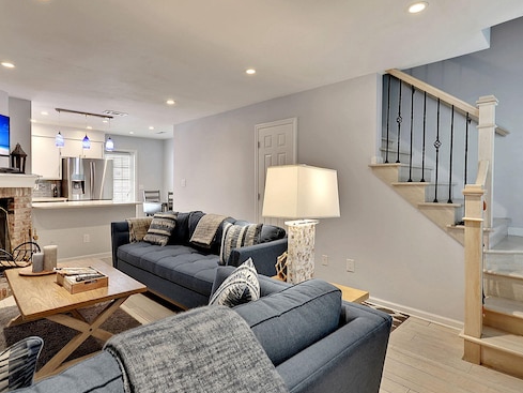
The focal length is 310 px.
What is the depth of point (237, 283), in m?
1.27
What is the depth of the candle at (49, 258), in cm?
260.7
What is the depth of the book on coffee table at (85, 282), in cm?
224.5
